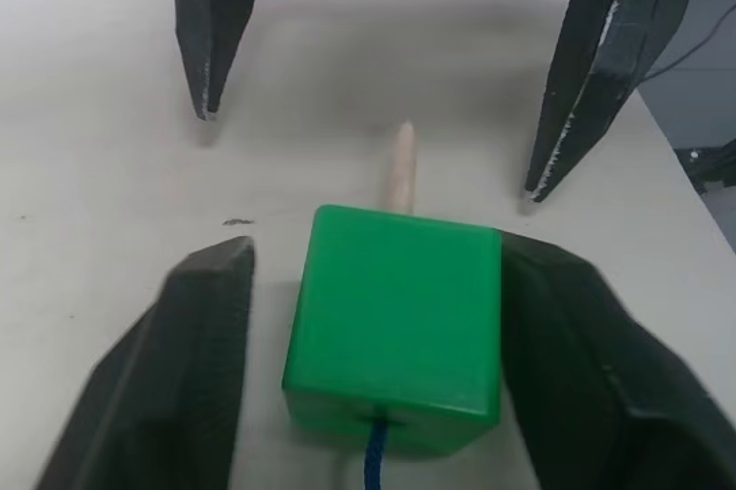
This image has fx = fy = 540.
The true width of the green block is 3 centimetres.
